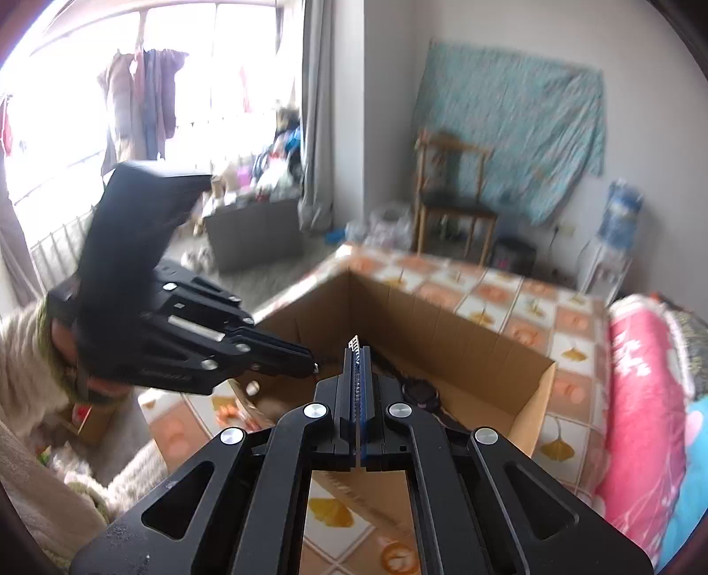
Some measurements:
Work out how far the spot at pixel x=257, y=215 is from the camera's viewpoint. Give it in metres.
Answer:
1.381
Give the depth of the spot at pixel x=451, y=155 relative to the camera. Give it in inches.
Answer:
64.1
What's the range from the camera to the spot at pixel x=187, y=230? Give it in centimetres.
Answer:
219.8
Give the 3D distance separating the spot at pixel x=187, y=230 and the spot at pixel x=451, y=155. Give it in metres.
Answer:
2.370
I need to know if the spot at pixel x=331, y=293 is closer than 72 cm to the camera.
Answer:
Yes.
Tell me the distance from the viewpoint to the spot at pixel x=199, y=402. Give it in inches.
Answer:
11.5
